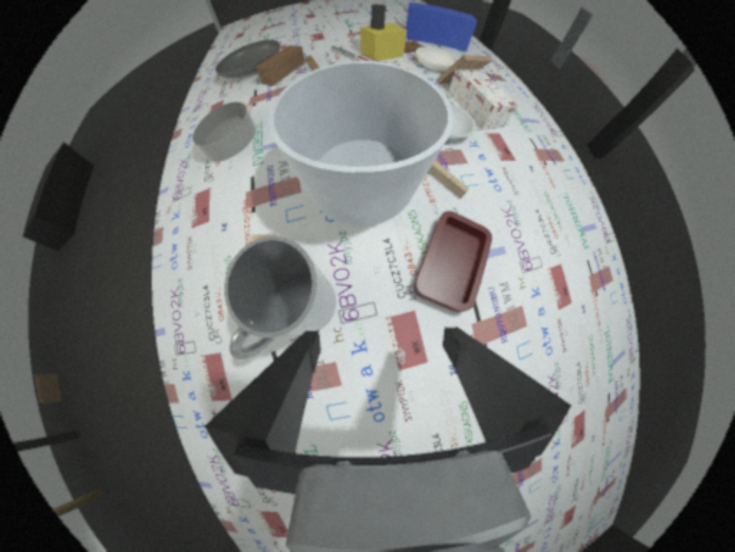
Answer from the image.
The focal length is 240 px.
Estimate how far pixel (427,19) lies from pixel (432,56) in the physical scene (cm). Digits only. 11.3
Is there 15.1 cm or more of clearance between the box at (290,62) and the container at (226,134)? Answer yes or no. No
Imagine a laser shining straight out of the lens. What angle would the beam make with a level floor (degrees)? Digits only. 78
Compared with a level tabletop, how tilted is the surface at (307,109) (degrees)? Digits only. 84
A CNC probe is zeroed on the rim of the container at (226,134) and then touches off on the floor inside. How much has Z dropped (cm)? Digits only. 3.2
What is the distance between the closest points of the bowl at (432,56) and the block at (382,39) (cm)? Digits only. 2.6
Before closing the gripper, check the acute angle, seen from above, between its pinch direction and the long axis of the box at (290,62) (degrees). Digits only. 58
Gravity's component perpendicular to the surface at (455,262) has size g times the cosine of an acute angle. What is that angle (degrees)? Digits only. 0
